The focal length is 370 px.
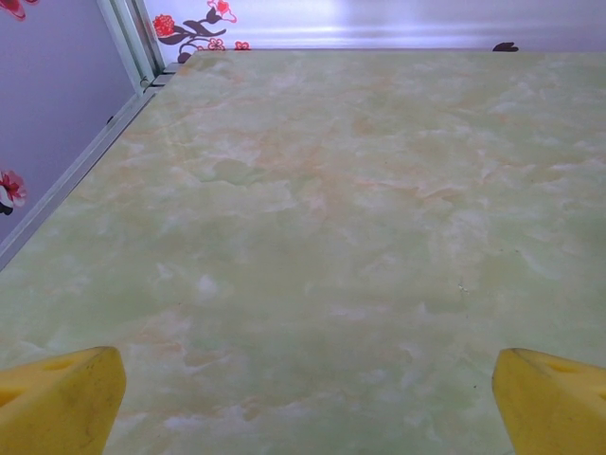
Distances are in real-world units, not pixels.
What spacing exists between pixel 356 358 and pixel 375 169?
0.140m

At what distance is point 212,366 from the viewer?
0.176 metres

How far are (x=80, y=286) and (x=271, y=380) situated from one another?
0.418 feet

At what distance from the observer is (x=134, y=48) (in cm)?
43.2

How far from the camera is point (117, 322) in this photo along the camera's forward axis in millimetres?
195

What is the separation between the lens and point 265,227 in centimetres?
23.5

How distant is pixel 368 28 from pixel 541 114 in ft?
0.652

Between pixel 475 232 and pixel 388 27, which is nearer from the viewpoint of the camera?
pixel 475 232

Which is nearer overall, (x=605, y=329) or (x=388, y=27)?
(x=605, y=329)

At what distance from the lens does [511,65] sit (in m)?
0.354

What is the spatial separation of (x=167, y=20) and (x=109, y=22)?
0.201 ft

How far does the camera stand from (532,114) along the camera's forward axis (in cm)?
29.7

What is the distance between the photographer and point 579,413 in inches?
2.59

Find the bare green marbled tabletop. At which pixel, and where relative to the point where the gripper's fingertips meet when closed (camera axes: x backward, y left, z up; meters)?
(331, 238), offset (-0.128, -0.016, 0.023)

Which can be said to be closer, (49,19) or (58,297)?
(58,297)

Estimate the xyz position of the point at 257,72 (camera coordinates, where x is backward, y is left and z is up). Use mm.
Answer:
(-386, 48, 161)

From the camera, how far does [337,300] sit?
19.4 cm

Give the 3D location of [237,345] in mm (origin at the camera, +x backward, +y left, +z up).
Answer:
(-182, 32, -58)
